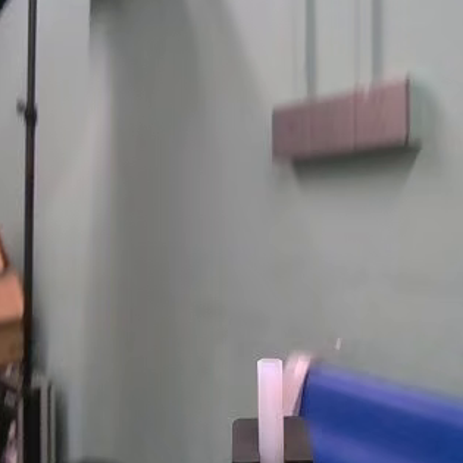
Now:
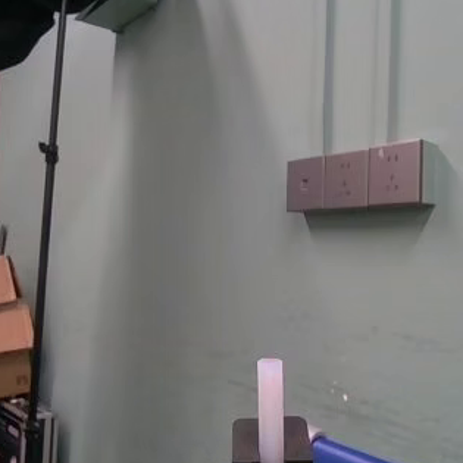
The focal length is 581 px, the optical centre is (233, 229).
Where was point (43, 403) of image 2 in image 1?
[38, 369]
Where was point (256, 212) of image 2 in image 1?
[242, 164]
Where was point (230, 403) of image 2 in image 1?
[224, 356]
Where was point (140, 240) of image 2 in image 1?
[126, 201]
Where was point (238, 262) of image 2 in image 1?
[226, 216]
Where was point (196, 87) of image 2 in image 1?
[175, 40]
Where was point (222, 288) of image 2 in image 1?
[211, 243]
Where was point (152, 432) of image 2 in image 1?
[148, 391]
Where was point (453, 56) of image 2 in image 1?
out of view
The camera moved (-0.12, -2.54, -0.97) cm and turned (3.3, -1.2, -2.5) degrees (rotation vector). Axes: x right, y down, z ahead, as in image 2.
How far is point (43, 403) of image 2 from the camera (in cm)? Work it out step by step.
Same point in image 1: (38, 369)
Lens distortion: small
With the camera's turn undone = (38, 369) rotated by (-3.3, 1.2, 2.5) degrees = (42, 395)
Shift in y = 395 - 403 = -8 px, too small to triangulate
Estimated depth ≈ 192.3 cm
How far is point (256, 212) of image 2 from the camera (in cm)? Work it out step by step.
Same point in image 1: (242, 164)
Lens distortion: small
With the camera's turn undone = (242, 164) rotated by (-3.3, 1.2, 2.5) degrees = (256, 198)
Shift in y = 198 - 212 = -14 px
Pixels from centre = 198 - 229 = -31 px
Depth = (focal length × move down - pixels from centre × move ahead) / shift = (581 × (-2.54) - (-31) × (-0.97)) / (-14) = (-1475.74 - 30.07) / (-14) = -1505.81 / (-14) = 107.6 cm
